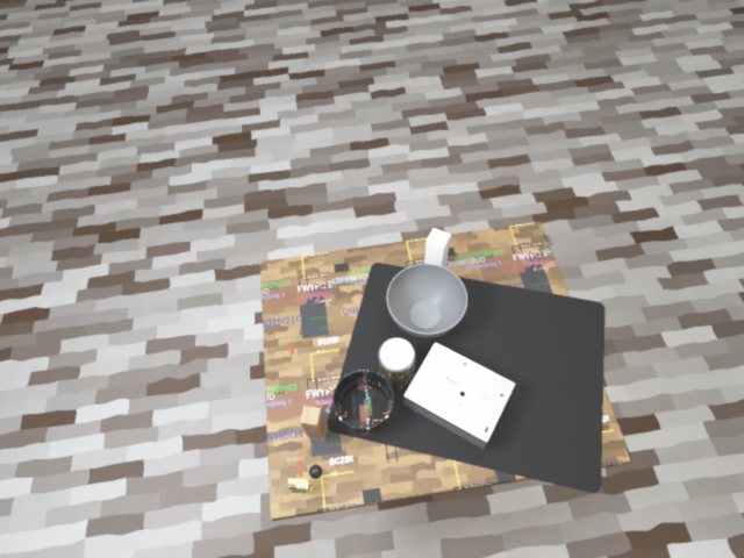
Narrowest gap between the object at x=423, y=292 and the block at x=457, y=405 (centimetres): 1 centimetre
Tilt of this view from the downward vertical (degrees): 31°
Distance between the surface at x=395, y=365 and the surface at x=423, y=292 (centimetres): 25 centimetres
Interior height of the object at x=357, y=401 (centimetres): 7 centimetres
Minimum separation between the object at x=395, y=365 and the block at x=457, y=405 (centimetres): 1 centimetre
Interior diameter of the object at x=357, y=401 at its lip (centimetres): 12 centimetres
